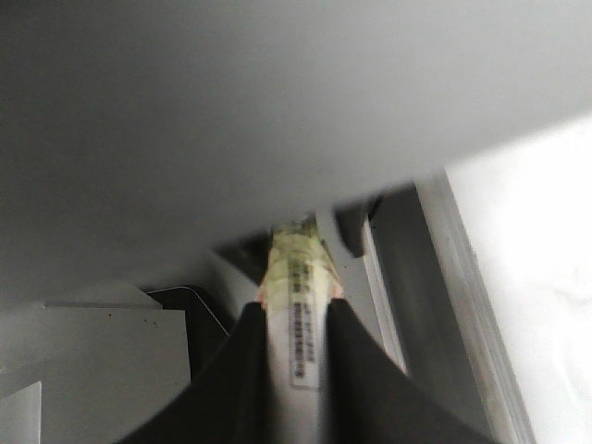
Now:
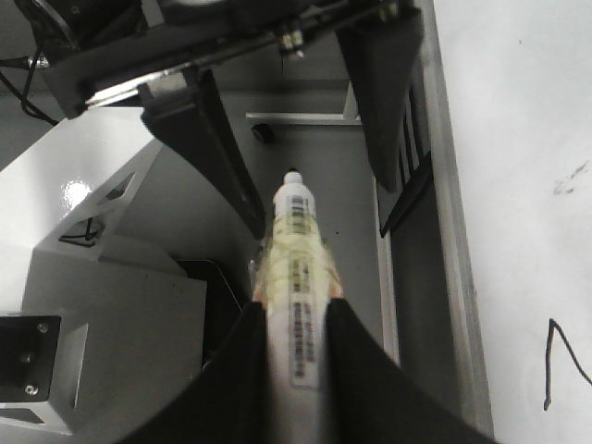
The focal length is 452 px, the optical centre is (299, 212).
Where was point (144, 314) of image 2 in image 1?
[113, 357]
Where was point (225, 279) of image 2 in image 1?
[205, 305]
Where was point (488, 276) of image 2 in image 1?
[487, 231]
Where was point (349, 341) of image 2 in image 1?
on the gripper
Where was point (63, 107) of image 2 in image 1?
moved
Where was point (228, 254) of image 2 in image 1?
[206, 278]
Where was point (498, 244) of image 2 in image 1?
[491, 190]
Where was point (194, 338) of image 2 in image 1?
[179, 374]
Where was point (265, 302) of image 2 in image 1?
on the gripper
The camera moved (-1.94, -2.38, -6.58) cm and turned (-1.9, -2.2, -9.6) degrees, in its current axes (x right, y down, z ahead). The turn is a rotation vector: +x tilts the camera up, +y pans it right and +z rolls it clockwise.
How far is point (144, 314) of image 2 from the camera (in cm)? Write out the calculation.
Same point in image 1: (113, 357)
Lens distortion: small
Corrected for the turn = (113, 357) rotated by (1.9, 2.2, 9.6) degrees = (115, 308)
Shift in x = 115 - 144 = -29 px
Pixels from centre = 115 - 299 = -184 px
Depth = (focal length * move right - pixels from centre * move ahead) / shift = (452 * (-1.94) - (-184) * (-6.58)) / (-29) = (-876.88 - 1210.72) / (-29) = -2087.6 / (-29) = 72.0 cm
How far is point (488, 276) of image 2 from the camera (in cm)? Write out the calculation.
Same point in image 1: (487, 231)
Lens distortion: small
Corrected for the turn = (487, 231) rotated by (1.9, 2.2, 9.6) degrees = (503, 249)
Shift in y = 249 - 276 = -27 px
Pixels from centre = 249 - 212 = 37 px
Depth = (focal length * move down - pixels from centre * move ahead) / shift = (452 * (-2.38) - 37 * (-6.58)) / (-27) = (-1075.76 - (-243.46)) / (-27) = -832.3 / (-27) = 30.8 cm
